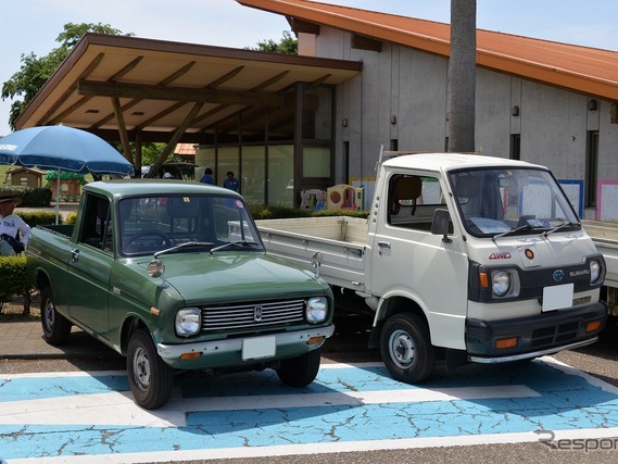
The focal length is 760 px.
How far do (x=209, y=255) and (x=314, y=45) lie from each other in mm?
19021

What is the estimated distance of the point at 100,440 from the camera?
549cm

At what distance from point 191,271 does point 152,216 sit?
958mm

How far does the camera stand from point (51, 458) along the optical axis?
512 centimetres

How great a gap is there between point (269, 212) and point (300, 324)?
12.0 meters

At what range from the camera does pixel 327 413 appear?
244 inches

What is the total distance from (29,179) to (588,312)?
2032 inches

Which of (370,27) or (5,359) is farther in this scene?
(370,27)

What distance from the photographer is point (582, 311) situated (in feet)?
22.6

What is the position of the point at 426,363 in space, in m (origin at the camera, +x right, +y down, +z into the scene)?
(1.06, 1.19, 6.87)

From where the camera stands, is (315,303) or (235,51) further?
(235,51)

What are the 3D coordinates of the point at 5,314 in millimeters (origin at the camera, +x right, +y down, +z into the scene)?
(-3852, 1049, 9787)

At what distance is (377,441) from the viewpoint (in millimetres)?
5527

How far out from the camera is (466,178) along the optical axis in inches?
275

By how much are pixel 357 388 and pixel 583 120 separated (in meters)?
11.0

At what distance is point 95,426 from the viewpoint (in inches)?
229

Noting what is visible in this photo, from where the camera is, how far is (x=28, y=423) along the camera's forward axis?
19.2 feet

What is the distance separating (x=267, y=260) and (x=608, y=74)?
10.9m

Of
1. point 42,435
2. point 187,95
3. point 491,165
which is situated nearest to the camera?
point 42,435

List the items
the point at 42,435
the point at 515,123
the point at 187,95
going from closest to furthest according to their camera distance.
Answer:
1. the point at 42,435
2. the point at 515,123
3. the point at 187,95

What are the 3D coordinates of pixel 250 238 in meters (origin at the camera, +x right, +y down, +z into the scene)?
(-0.56, 0.06, 7.28)

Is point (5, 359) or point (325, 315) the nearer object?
point (325, 315)

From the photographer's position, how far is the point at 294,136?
2347 cm
